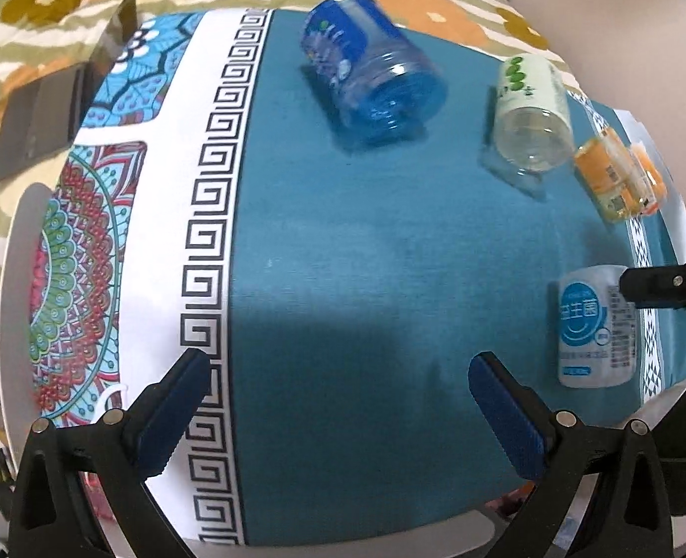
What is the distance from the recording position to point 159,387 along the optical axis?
0.076 metres

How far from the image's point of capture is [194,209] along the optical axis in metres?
0.150

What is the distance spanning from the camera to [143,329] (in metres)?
0.133

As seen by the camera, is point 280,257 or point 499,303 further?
point 499,303

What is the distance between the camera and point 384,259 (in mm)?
167

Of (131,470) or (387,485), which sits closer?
(131,470)

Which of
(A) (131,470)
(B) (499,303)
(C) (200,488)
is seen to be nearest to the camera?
(A) (131,470)

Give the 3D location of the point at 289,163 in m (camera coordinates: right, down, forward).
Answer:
(-0.031, -0.066, 0.166)

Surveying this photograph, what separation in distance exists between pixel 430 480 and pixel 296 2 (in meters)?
0.762

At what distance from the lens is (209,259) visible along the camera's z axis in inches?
5.81

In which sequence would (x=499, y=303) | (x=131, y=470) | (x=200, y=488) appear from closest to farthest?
(x=131, y=470) → (x=200, y=488) → (x=499, y=303)

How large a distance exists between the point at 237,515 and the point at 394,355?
0.416 ft

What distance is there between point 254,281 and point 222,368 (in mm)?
47

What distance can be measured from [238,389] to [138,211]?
0.367 feet

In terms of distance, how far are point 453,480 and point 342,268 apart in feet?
0.475

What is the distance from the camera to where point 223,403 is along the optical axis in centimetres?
13.6

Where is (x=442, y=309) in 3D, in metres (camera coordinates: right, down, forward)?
(0.057, 0.017, 0.168)

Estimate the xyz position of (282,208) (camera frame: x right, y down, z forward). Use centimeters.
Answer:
(-3.3, -3.8, 16.1)

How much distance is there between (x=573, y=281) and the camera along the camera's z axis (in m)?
0.158

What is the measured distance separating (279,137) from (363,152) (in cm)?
5.3

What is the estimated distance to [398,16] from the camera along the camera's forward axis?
1.575ft

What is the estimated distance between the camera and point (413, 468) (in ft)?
0.480
